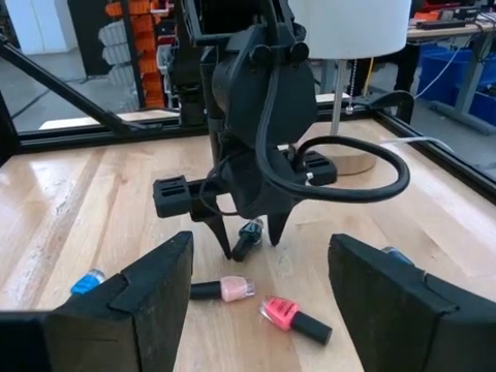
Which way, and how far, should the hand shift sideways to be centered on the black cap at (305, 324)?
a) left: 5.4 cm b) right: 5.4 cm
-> b
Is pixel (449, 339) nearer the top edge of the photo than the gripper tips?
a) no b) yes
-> a
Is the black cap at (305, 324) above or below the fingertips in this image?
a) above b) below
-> b
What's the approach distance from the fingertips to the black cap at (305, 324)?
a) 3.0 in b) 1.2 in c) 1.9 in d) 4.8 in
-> d
